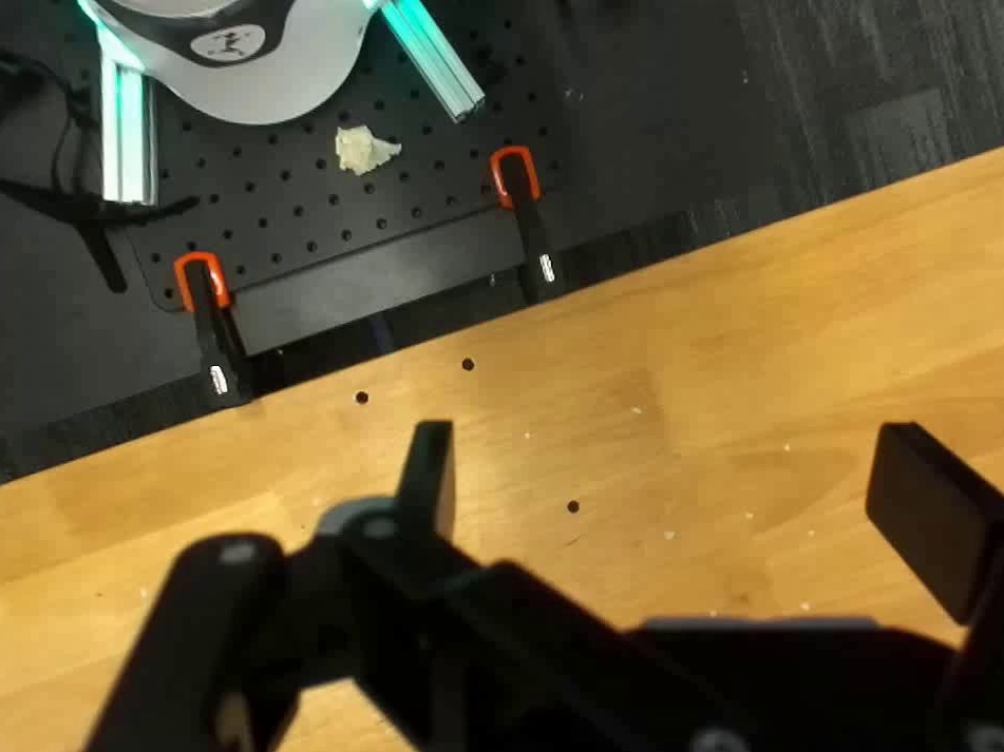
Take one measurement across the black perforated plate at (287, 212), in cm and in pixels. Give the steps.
True size: about 28.6 cm
Opposite edges: (162, 200), (552, 73)
Size in pixels = sqrt((552 - 162)^2 + (200 - 73)^2) = 410 px
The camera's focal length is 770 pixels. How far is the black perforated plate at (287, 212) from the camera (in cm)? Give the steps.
Distance = focal length * true size / size in pixels = 770 * 28.6 / 410 = 53.7 cm
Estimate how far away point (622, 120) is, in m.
0.558
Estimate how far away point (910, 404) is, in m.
0.591
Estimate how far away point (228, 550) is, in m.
0.103
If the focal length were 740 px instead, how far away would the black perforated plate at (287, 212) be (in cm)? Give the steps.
Distance = focal length * true size / size in pixels = 740 * 28.6 / 410 = 51.6 cm
